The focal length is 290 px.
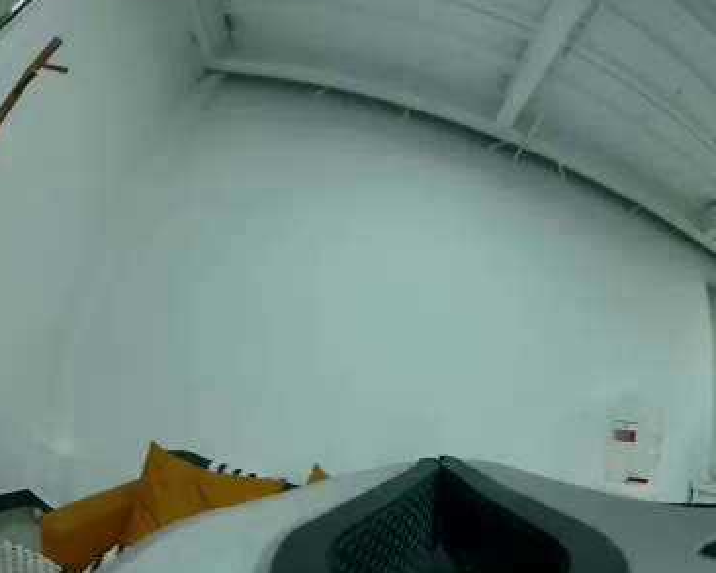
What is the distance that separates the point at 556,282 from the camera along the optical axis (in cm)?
140.2

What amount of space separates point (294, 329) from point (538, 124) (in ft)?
5.926

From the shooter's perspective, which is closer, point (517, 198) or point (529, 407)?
point (529, 407)

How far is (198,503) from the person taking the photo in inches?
32.88

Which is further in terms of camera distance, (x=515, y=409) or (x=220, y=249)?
(x=220, y=249)

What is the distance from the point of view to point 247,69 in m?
1.707

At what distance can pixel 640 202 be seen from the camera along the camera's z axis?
1490mm

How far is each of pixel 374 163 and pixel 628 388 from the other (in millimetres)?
1978

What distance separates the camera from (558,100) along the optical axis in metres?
1.332

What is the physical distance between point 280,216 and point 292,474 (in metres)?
1.192

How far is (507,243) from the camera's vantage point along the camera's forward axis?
1.476 meters

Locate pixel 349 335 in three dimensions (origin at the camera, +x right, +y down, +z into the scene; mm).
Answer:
(-42, 216, 1312)

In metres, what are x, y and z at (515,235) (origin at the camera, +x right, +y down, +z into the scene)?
(0.867, -0.303, 1.493)

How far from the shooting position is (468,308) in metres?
1.354

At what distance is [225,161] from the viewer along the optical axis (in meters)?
1.622

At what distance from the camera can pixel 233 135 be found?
1686 mm

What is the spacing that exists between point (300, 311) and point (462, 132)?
1.501 metres

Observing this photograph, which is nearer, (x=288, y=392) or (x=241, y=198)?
(x=288, y=392)

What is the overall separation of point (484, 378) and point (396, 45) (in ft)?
6.184

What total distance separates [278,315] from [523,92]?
65.86 inches

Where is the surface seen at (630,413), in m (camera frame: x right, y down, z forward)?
(1.345, 0.636, 1.000)
